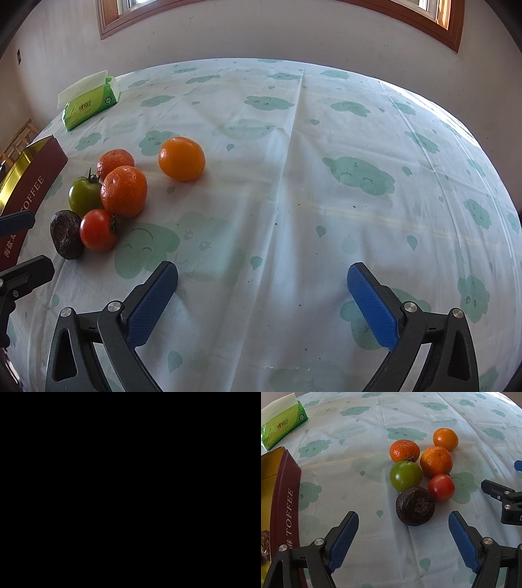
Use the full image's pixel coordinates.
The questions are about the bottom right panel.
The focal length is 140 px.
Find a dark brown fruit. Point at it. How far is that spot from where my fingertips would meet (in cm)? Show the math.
Where the fingertips would meet: at (404, 512), depth ≈ 13.1 cm
Dark brown fruit: at (415, 506), depth ≈ 12.9 cm
Ahead = object depth - fingertip depth = 12.9 - 13.1 = -0.2 cm
Right of the fingertips ≈ 1.1 cm
Down from the fingertips ≈ -0.6 cm
Straight-line distance = sqrt(ahead^2 + right^2 + down^2) = sqrt((-0.2)^2 + 1.1^2 + (-0.6)^2) = 1.3 cm
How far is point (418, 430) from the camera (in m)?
0.239
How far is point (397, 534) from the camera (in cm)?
13.6
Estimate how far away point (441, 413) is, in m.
0.287
